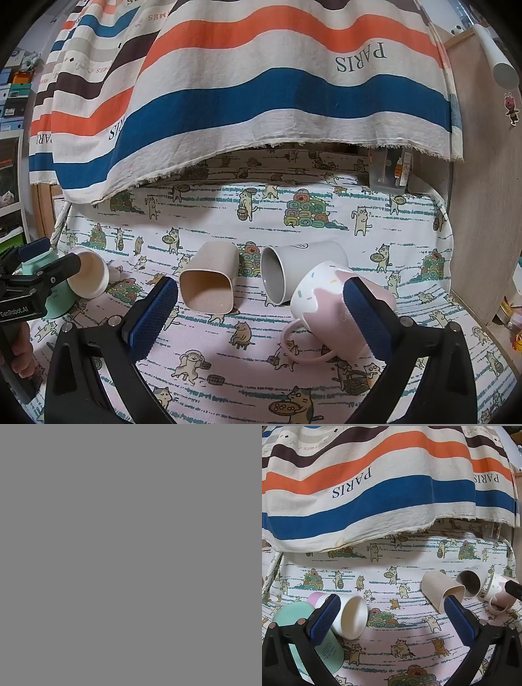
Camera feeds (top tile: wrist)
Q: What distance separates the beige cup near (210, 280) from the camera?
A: The distance between the lens and the beige cup near (210, 280) is 30 centimetres.
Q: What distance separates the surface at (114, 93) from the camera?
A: The distance between the lens and the surface at (114, 93) is 28 centimetres.
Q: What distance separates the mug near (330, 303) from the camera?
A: The distance between the lens and the mug near (330, 303) is 17 centimetres.
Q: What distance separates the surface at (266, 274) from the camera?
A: The distance between the lens and the surface at (266, 274) is 30 centimetres.
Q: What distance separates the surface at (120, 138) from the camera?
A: The distance between the lens and the surface at (120, 138) is 24 centimetres.
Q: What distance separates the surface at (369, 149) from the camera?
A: The distance between the lens and the surface at (369, 149) is 30 centimetres.
